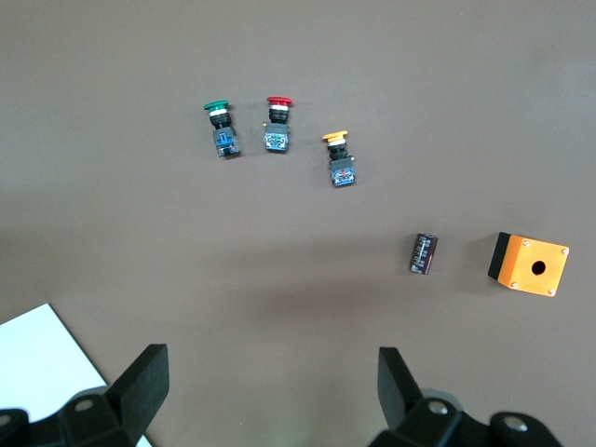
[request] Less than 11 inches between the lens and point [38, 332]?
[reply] No.
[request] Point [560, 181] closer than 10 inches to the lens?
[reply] No.
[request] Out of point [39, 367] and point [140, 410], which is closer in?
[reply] Point [140, 410] sits closer.
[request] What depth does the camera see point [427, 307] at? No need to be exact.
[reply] Somewhere near 24 inches.
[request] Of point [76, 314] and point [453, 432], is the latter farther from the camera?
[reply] No.
